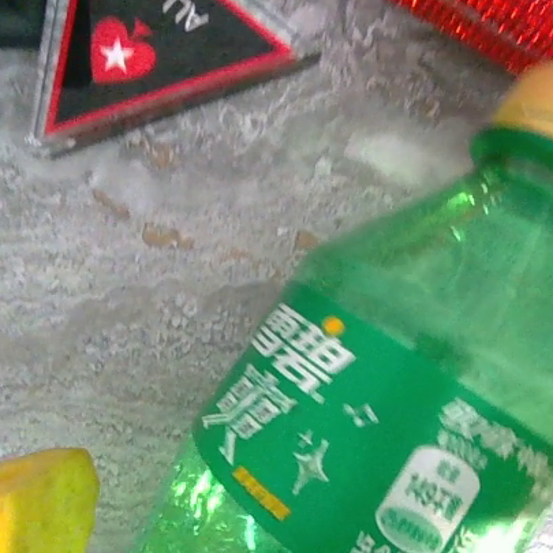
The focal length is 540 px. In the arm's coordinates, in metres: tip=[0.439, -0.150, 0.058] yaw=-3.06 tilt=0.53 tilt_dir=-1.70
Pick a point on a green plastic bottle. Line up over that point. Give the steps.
Green plastic bottle: at (415, 398)
Spot straight below the gripper: (361, 476)
Offset right in the picture ≈ 0.005 m
Offset up in the picture ≈ 0.017 m
Picture right, in the arm's axes = (cos(yaw), sin(yaw)) = (cos(-3.06), sin(-3.06)) = (-0.997, -0.082)
Picture up, in the arm's axes = (-sin(yaw), cos(yaw)) = (0.082, -0.997)
Move = offset right * picture right + offset up * picture up = 0.005 * (-0.997, -0.082) + 0.017 * (0.082, -0.997) = (-0.004, -0.017) m
New position = tip + move = (0.439, -0.150) + (-0.004, -0.017) = (0.435, -0.167) m
Distance to move = sqrt((-0.004)^2 + (-0.017)^2) = 0.017 m
Lined up already (within 0.02 m)? 0.017 < 0.02, so yes
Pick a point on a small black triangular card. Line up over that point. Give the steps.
Small black triangular card: at (142, 29)
Spot straight below the gripper: (361, 476)
Offset right in the picture ≈ -0.048 m
Offset up in the picture ≈ 0.093 m
Picture right, in the arm's axes = (cos(yaw), sin(yaw)) = (cos(-3.06), sin(-3.06)) = (-0.997, -0.082)
Picture up, in the arm's axes = (-sin(yaw), cos(yaw)) = (0.082, -0.997)
Move = offset right * picture right + offset up * picture up = -0.048 * (-0.997, -0.082) + 0.093 * (0.082, -0.997) = (0.055, -0.089) m
New position = tip + move = (0.439, -0.150) + (0.055, -0.089) = (0.494, -0.239) m
Distance to move = sqrt(0.055^2 + (-0.089)^2) = 0.105 m
Lined up already (within 0.02 m)? 0.105 >= 0.02, so no
